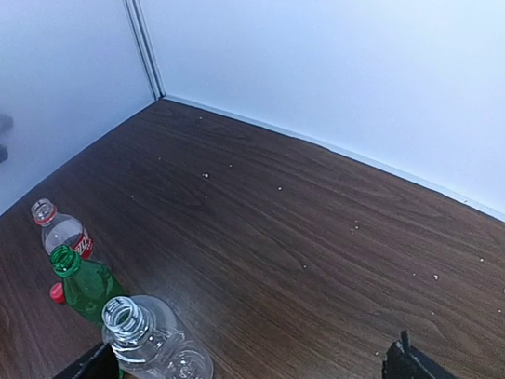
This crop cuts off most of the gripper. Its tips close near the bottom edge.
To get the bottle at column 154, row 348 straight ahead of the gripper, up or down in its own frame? Down
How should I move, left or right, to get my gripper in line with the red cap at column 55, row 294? Left
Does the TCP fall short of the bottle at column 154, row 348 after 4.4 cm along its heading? Yep
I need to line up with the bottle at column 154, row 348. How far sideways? Left 7.1 cm
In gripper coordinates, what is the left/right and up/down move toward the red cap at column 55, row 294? Left 29.4 cm, down 21.0 cm
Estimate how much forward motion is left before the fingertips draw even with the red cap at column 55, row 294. 24.7 cm
